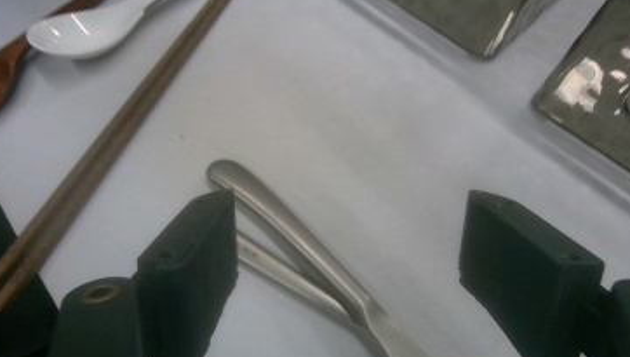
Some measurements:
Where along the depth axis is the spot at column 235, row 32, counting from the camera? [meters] About 0.254m
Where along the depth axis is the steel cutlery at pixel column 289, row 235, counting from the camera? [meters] About 0.185m
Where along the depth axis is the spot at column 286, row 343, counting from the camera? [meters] About 0.167m
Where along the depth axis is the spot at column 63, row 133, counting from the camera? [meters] About 0.218m
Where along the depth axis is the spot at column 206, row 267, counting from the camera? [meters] About 0.077m
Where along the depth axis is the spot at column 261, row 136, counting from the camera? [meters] About 0.217m
